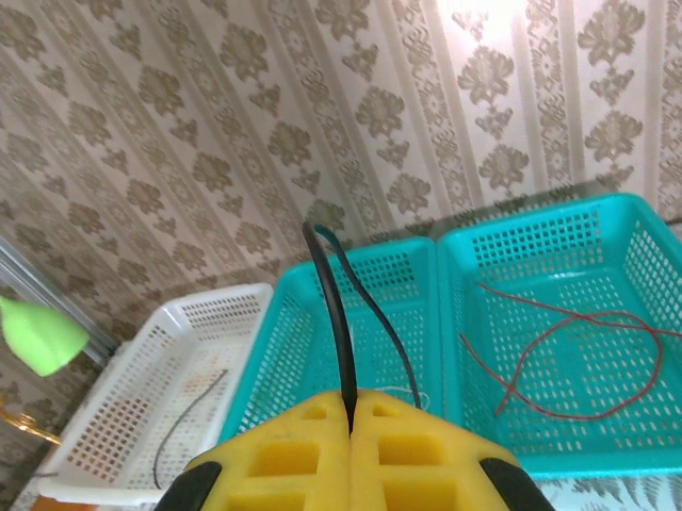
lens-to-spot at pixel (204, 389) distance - 71 centimetres
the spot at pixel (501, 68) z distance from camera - 52 centimetres
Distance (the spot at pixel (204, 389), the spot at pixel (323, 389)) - 23 centimetres
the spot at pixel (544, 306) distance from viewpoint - 57 centimetres
